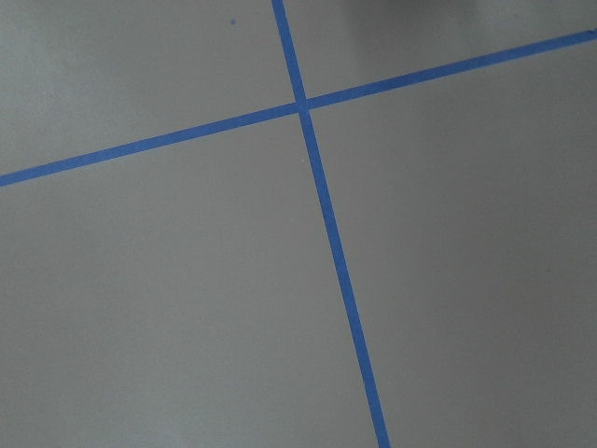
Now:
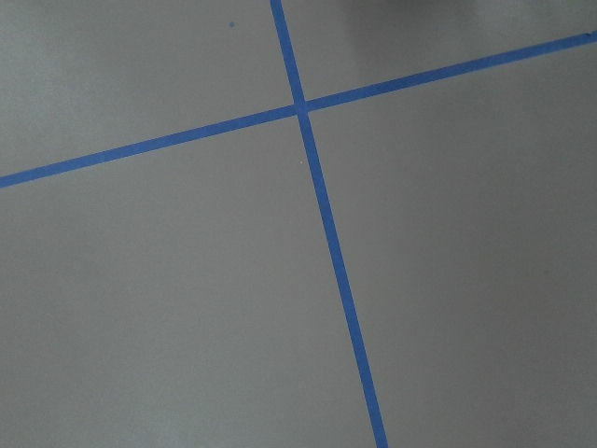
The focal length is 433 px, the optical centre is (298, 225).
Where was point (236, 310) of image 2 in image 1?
[237, 308]
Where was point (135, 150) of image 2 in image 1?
[136, 149]
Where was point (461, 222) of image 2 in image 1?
[462, 220]
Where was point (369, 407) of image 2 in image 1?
[371, 406]
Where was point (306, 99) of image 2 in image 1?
[307, 97]
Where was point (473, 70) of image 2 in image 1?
[474, 68]
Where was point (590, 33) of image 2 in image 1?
[592, 30]
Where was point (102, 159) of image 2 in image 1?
[102, 157]
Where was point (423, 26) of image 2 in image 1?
[425, 24]
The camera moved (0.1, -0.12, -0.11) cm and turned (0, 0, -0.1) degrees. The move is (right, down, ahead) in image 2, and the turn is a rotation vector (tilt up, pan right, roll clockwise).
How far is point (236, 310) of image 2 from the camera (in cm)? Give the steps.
Same point in image 1: (237, 308)
Lens distortion: small
Corrected for the turn = (237, 308) rotated by (0, 0, 0.1) degrees = (237, 308)
Shift in y = 308 − 310 = -2 px, too small to triangulate
Depth ≈ 39.8 cm
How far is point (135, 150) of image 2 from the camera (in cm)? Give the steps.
Same point in image 1: (136, 149)
Lens distortion: small
Corrected for the turn = (136, 149) rotated by (0, 0, 0.1) degrees = (136, 149)
Shift in x = 136 − 135 = 1 px, too small to triangulate
Depth ≈ 40.3 cm
